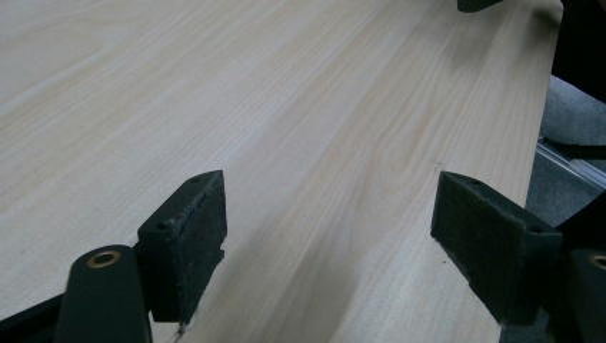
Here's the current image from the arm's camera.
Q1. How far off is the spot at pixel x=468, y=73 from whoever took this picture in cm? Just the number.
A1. 21.4

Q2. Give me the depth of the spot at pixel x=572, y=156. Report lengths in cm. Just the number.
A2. 115.4

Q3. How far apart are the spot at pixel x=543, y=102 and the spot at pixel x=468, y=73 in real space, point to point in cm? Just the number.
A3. 5.8

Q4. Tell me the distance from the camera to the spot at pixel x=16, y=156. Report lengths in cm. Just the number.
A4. 12.3

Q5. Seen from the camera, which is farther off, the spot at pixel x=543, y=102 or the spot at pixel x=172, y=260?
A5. spot at pixel x=543, y=102

